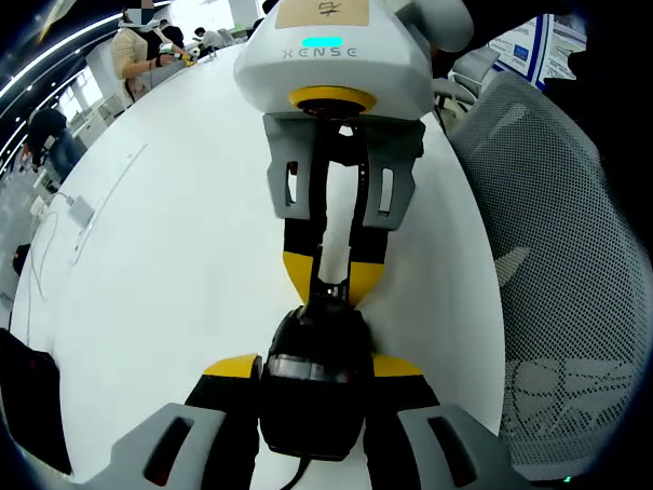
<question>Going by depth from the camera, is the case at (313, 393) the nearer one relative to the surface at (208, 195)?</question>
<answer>Yes.</answer>
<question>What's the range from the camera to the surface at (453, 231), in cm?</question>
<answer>21.4 cm.</answer>
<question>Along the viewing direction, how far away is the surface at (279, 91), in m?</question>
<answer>0.064 m.</answer>
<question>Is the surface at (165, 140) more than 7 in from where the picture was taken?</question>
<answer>Yes.</answer>
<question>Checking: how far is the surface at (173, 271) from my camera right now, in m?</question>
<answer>0.192 m.</answer>
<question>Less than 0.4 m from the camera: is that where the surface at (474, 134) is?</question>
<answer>Yes.</answer>
